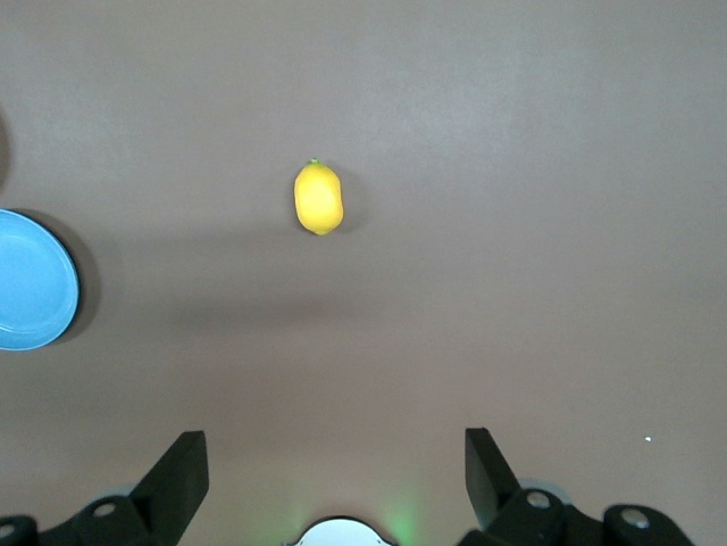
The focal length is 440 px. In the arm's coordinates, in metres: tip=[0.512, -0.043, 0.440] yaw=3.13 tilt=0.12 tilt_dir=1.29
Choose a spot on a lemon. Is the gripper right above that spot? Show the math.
Lemon: pixel (319, 205)
Spot straight below the gripper: (365, 242)
Offset right in the picture ≈ -0.051 m
Offset up in the picture ≈ 0.055 m
Picture right, in the arm's axes = (cos(yaw), sin(yaw)) = (cos(3.13), sin(3.13)) = (-1.000, 0.012)
Picture up, in the arm's axes = (-sin(yaw), cos(yaw)) = (-0.012, -1.000)
Move = offset right × picture right + offset up × picture up = -0.051 × (-1.000, 0.012) + 0.055 × (-0.012, -1.000) = (0.050, -0.056) m
Goal = tip + move = (0.512, -0.043) + (0.050, -0.056) = (0.562, -0.099) m
Length of the move = √(0.050² + (-0.056)²) = 0.075 m
Lined up (within 0.02 m)? 0.075 ≥ 0.02, so no
